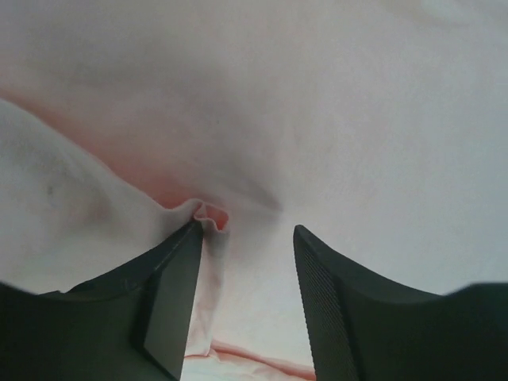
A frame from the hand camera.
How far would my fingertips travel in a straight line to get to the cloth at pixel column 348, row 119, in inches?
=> 2.8
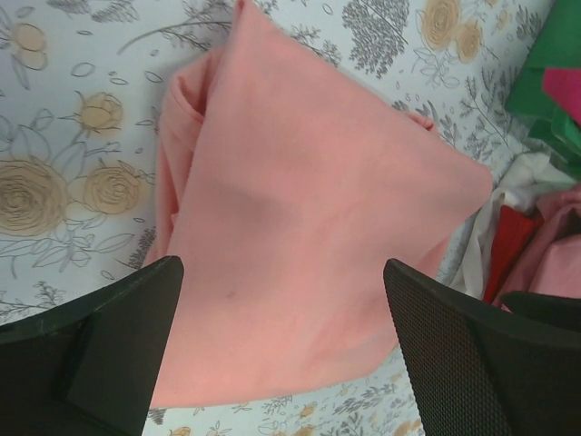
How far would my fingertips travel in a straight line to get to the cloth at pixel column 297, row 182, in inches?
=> 2.3
